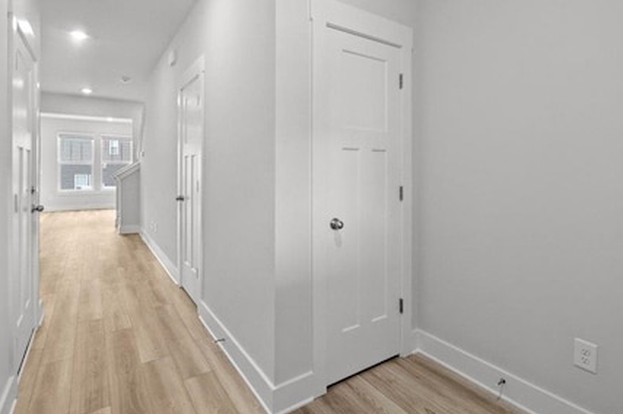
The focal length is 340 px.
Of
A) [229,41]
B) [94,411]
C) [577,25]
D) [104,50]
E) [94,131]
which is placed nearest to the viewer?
[577,25]

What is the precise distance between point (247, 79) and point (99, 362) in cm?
193

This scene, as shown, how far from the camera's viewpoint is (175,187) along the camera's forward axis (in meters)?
3.64

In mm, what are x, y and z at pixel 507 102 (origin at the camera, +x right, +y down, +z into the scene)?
(1034, -562, 1736)

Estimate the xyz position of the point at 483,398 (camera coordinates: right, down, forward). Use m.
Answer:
(0.90, 0.98, 1.89)

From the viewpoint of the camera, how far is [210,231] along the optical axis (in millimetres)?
2568

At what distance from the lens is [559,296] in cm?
165

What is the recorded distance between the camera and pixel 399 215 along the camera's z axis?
2180 millimetres

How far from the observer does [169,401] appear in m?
1.83

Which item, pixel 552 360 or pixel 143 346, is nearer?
pixel 552 360

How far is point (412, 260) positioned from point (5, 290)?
2.22 m

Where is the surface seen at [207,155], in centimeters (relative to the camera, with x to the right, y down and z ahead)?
(-79, -41, 253)

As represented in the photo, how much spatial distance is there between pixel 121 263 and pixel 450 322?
381 centimetres

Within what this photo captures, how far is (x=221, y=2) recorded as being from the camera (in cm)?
224

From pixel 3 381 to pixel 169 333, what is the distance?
97cm

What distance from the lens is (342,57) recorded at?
1.81 m

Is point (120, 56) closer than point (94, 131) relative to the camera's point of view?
Yes

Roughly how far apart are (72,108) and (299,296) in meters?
7.70

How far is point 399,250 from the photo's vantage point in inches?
86.6

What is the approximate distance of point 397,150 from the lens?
2122 mm

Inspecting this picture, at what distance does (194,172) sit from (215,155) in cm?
66

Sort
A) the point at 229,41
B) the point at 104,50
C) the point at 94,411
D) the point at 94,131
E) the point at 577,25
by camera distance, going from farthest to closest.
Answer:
the point at 94,131 → the point at 104,50 → the point at 229,41 → the point at 94,411 → the point at 577,25
